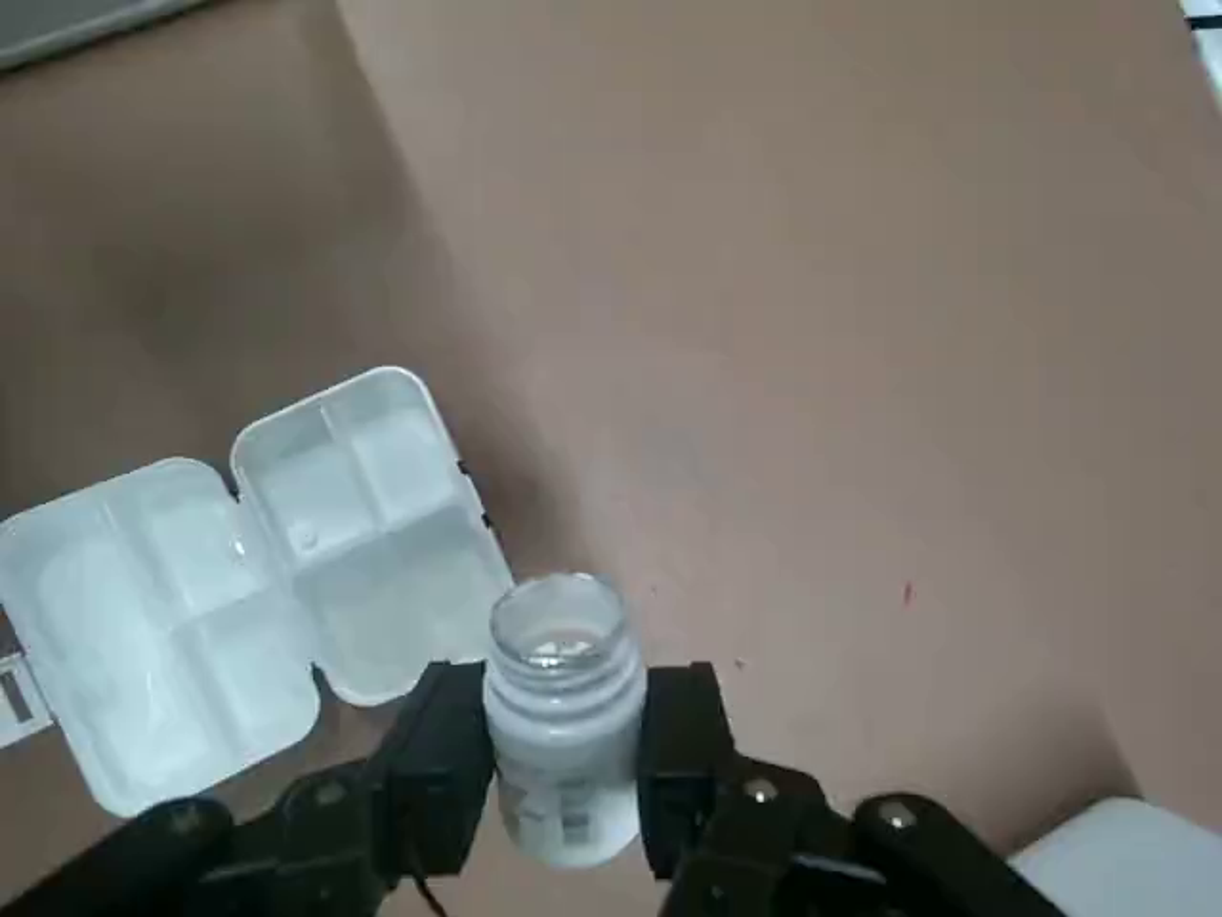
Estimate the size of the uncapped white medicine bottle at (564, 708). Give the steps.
Physical size ≈ 5.4 cm
Edge pixels: (564, 574), (564, 868)
Size in the image = 868 - 574 = 294 px
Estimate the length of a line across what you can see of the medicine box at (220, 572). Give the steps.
Physical size ≈ 10.8 cm
Edge pixels: (174, 458), (290, 743)
Size in the image = √((290 - 174)² + (743 - 458)²) = 308 px
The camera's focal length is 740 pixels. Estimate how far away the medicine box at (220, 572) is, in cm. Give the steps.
Distance from the camera = focal length × physical size / size in the image = 740 × 10.8 / 308 = 25.9 cm
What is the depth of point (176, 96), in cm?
27.3
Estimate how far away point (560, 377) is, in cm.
29.1
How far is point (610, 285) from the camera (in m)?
0.294
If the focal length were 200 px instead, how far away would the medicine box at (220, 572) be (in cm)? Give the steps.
Distance from the camera = focal length × physical size / size in the image = 200 × 10.8 / 308 = 7.0 cm
